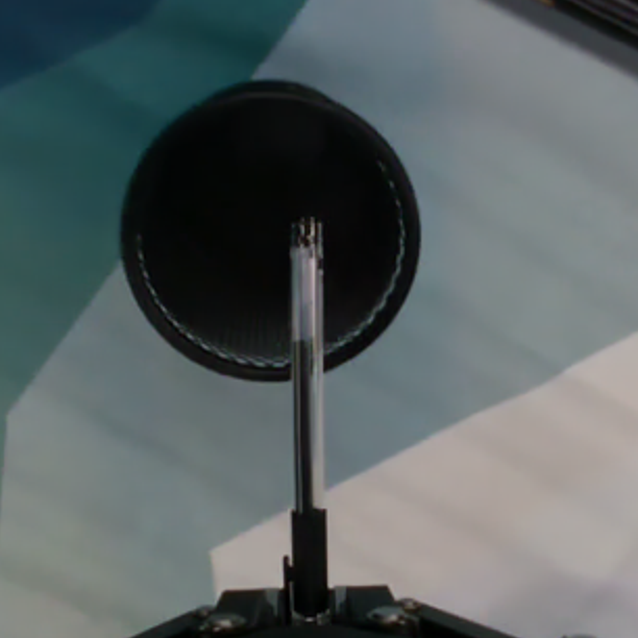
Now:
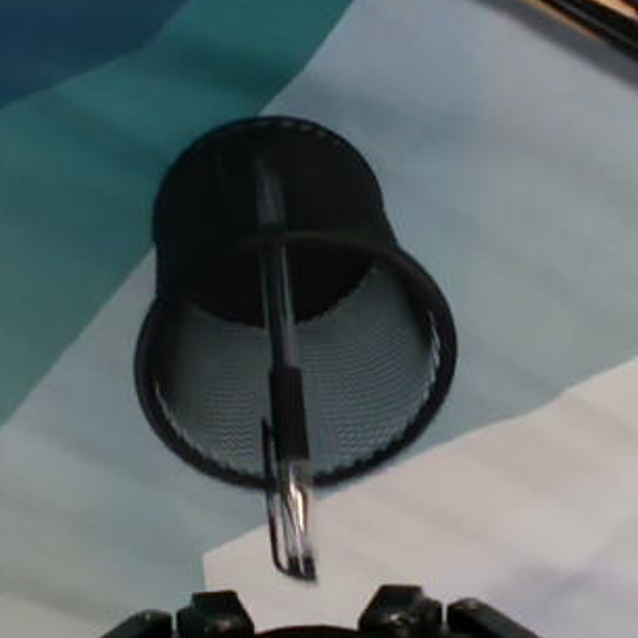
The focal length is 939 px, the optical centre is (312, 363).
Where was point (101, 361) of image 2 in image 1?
[109, 329]
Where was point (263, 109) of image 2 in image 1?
[254, 74]
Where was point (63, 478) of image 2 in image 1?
[73, 456]
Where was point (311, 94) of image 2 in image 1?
[300, 58]
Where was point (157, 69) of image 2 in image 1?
[157, 41]
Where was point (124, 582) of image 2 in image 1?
[132, 579]
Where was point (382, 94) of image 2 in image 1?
[357, 62]
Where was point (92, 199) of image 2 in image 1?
[101, 163]
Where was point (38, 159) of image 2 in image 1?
[54, 125]
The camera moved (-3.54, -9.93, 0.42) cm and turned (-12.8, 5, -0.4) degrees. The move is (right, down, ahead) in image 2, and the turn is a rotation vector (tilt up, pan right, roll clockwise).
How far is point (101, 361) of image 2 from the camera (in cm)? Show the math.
In image 1: (109, 329)
Lens distortion: small
With the camera's turn undone = (109, 329) rotated by (12.8, -5, 0.4) degrees = (13, 108)
Parallax in y = 108 - 361 = -253 px
Pixels from centre = 108 - 363 = -255 px
Depth = (focal length * move down - pixels from centre * move ahead) / parallax = (939 * (-9.93) - (-255) * 0.42) / (-253) = (-9324.27 - (-107.1)) / (-253) = -9217.17 / (-253) = 36.4 cm
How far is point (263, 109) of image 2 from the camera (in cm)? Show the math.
In image 1: (254, 74)
Lens distortion: small
With the camera's turn undone = (254, 74) rotated by (12.8, -5, 0.4) degrees = (163, -182)
Parallax in y = -182 - 109 = -291 px
Pixels from centre = -182 - 363 = -545 px
Depth = (focal length * move down - pixels from centre * move ahead) / parallax = (939 * (-9.93) - (-545) * 0.42) / (-291) = (-9324.27 - (-228.9)) / (-291) = -9095.37 / (-291) = 31.3 cm
